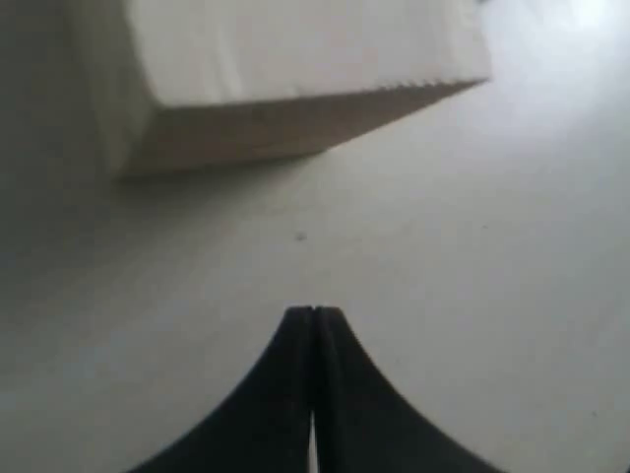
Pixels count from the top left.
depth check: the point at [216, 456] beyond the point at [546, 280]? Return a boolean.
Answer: false
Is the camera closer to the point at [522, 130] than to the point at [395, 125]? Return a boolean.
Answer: false
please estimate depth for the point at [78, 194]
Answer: 14.3 cm
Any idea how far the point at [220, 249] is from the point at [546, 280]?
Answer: 16.1 cm
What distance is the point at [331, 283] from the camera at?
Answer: 17.9 cm
